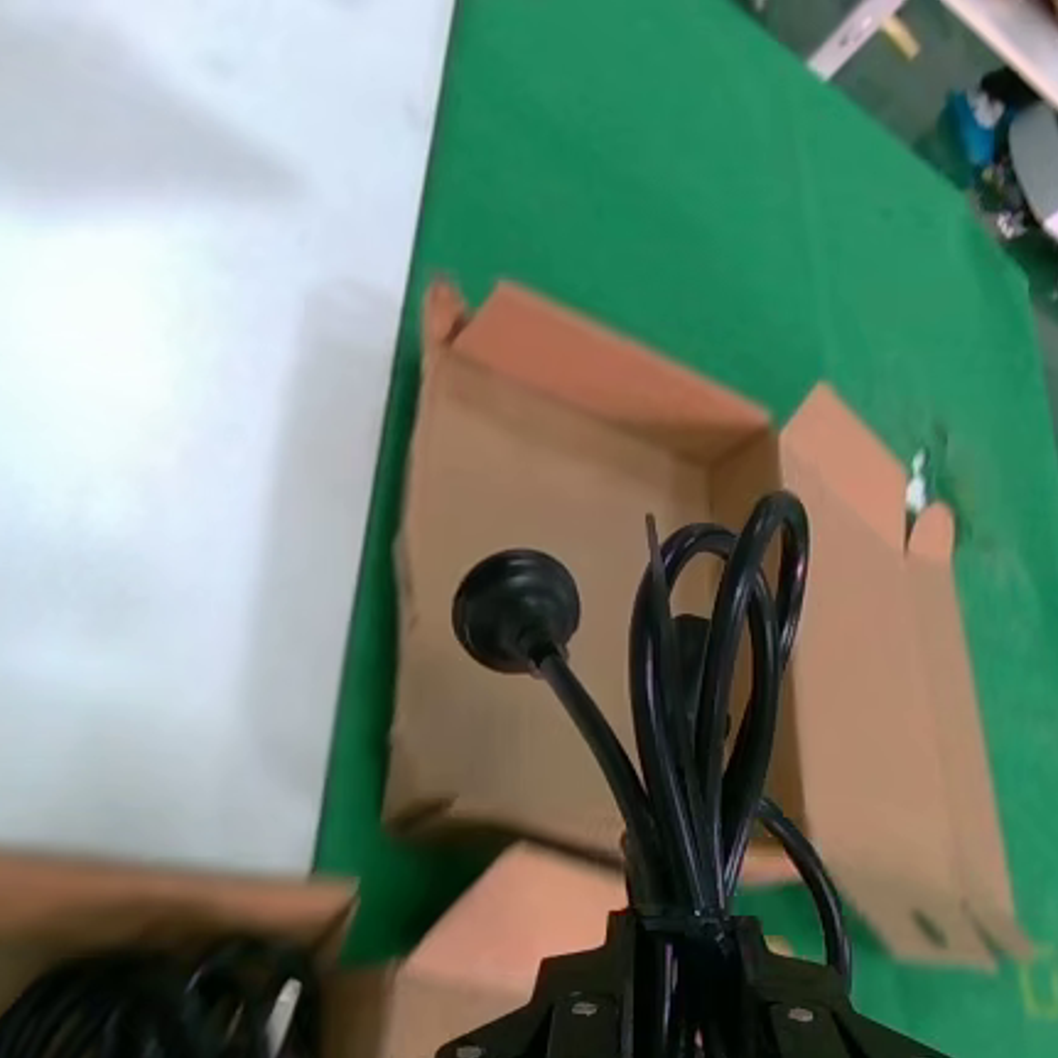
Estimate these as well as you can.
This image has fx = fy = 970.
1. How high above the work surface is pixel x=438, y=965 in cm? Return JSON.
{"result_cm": 3.9}
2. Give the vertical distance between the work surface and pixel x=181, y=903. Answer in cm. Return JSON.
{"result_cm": 3.8}
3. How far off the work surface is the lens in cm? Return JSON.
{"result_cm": 34.3}
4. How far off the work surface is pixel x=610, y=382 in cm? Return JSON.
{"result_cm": 2.9}
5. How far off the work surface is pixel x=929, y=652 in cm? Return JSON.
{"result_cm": 0.0}
